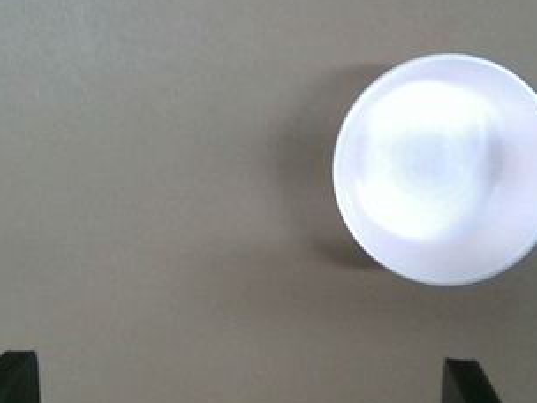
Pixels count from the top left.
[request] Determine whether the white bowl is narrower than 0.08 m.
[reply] Nope
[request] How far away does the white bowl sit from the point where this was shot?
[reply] 0.395 m
